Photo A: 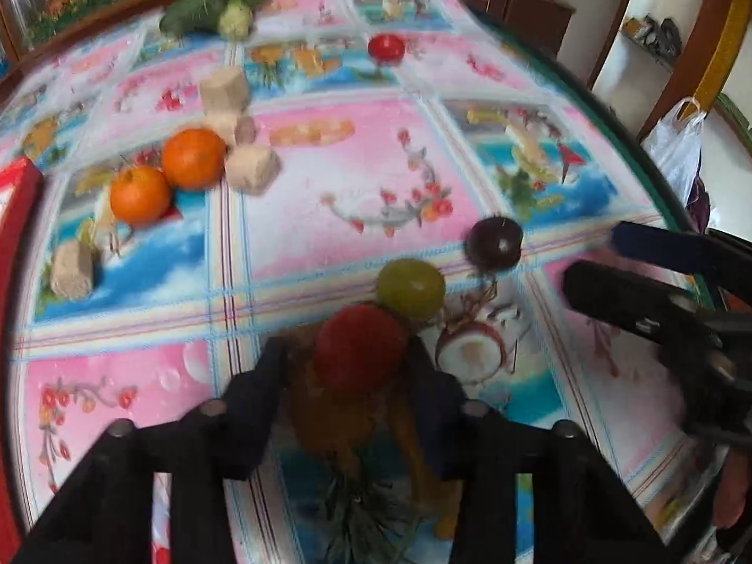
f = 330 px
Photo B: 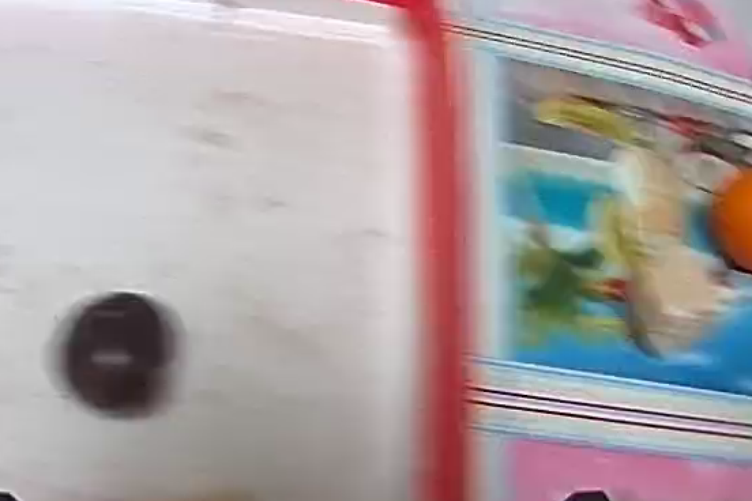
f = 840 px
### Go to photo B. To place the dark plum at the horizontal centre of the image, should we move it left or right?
right

